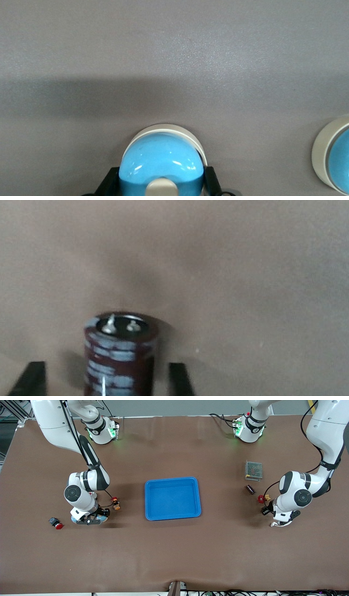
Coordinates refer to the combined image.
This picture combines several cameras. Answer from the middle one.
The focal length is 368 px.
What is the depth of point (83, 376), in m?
0.174
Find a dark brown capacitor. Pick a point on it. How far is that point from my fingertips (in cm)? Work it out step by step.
Where the fingertips would meet: at (105, 393), depth ≈ 16.4 cm
Dark brown capacitor: at (117, 377), depth ≈ 14.1 cm
Forward = object depth - fingertip depth = 14.1 - 16.4 = -2.3 cm
Right of the fingertips ≈ 0.6 cm
Down from the fingertips ≈ -1.5 cm
Straight-line distance = √(forward² + right² + down²) = √((-2.3)² + 0.6² + (-1.5)²) = 2.8 cm
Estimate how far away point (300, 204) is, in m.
0.140
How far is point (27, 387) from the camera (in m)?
0.134
